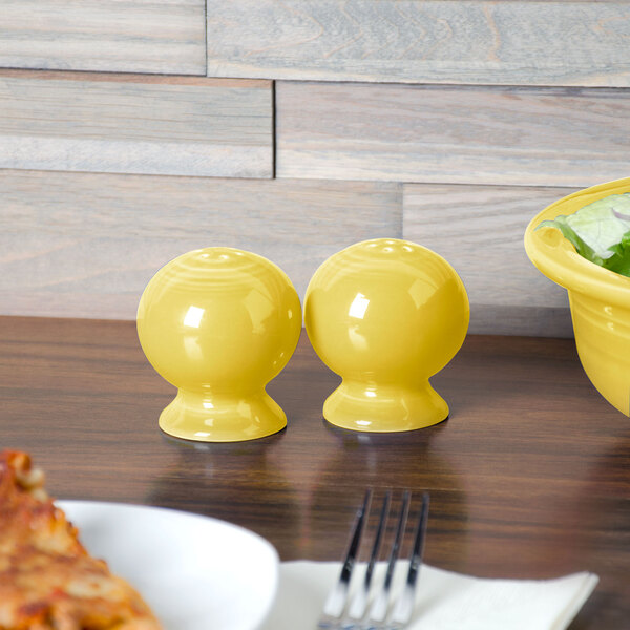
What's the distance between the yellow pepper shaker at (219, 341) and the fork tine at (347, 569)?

roughly 13.3 centimetres

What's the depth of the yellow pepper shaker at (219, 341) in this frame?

roughly 50.0 centimetres

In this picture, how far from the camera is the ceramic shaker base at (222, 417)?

roughly 51.6 centimetres

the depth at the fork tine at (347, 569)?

roughly 39.2 centimetres

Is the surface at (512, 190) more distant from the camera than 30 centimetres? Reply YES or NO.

YES

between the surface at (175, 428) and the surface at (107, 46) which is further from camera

the surface at (107, 46)

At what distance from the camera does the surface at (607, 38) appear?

roughly 62.4 centimetres

